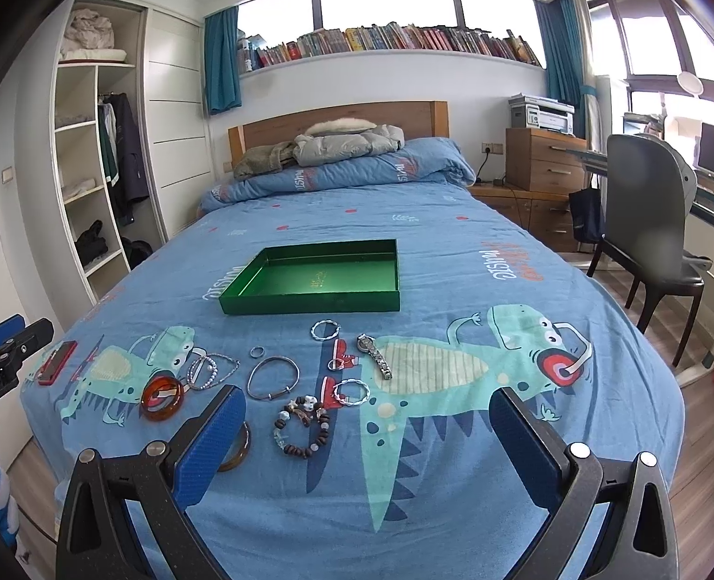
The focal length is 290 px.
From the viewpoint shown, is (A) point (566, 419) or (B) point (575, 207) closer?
(A) point (566, 419)

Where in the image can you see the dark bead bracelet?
[302,427]

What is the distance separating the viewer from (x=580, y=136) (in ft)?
4.489

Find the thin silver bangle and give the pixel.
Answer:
(272, 376)

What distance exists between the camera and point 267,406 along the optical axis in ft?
0.980

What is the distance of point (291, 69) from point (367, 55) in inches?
21.26

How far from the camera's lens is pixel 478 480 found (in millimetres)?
197

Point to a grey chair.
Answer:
(649, 217)

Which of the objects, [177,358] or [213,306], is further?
[213,306]

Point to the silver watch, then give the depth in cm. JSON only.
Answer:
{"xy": [374, 355], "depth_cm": 35.1}

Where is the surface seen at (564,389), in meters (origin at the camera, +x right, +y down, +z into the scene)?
(0.234, 0.110, 0.247)

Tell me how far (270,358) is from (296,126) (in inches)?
74.36

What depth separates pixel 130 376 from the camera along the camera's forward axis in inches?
13.82

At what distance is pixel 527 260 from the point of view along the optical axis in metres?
0.544

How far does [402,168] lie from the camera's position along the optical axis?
1.428 meters

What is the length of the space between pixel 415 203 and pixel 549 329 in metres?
0.816

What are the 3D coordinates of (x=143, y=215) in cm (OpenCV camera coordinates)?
(-135.2, -48.8, 141.3)

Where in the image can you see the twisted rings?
(325, 331)

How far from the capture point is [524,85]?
1.471 meters

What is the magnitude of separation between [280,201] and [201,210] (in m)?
0.598

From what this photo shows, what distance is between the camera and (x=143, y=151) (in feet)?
3.979

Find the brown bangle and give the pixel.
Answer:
(242,444)

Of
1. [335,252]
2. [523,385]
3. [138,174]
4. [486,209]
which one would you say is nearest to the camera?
[523,385]
